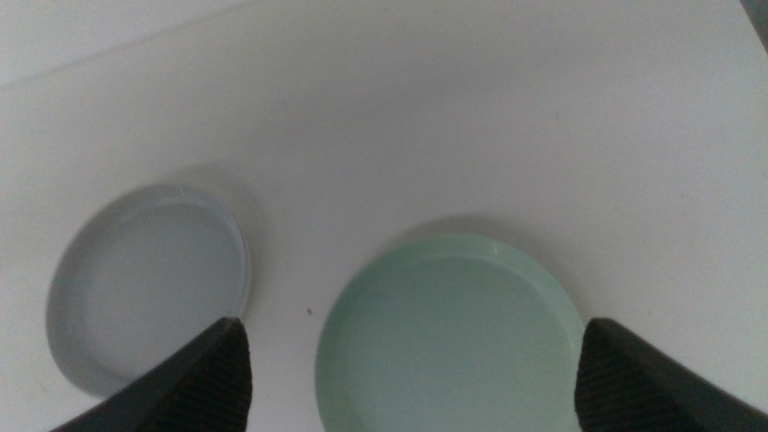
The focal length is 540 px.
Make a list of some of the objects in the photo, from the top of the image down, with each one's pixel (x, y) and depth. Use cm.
gray plate: [157, 265]; 47.4 cm
green plate: [462, 333]; 37.7 cm

